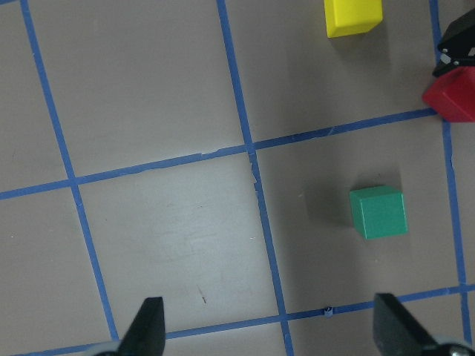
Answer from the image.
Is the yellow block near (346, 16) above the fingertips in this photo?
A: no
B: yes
B
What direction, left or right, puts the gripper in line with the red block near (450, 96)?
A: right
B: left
A
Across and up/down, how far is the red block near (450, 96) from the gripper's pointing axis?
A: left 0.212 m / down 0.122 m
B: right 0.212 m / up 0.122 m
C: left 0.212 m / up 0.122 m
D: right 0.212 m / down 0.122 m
B
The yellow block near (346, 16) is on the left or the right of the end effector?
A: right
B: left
A
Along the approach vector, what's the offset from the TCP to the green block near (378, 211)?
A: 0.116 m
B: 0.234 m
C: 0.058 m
B
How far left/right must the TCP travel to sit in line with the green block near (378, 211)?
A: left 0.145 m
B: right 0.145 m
B
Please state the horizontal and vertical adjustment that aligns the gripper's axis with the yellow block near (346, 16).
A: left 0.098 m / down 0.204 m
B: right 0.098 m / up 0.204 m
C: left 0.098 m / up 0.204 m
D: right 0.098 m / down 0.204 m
B
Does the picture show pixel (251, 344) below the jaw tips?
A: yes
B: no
A
